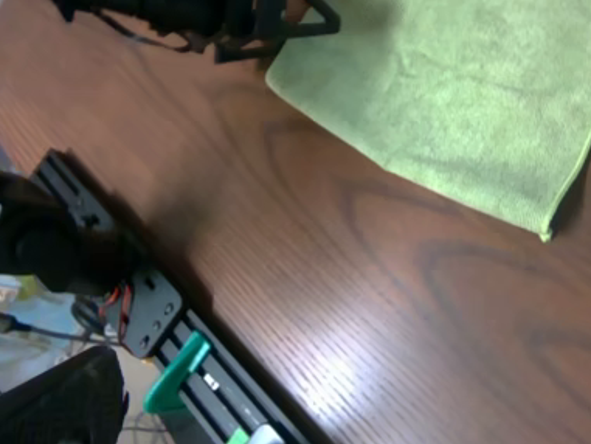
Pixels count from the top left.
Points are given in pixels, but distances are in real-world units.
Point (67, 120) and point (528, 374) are 60.4 cm apart.
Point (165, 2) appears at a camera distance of 38.8 cm.
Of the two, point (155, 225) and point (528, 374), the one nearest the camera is point (528, 374).
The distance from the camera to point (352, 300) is 41.6 cm.
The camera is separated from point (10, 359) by 154.9 cm.
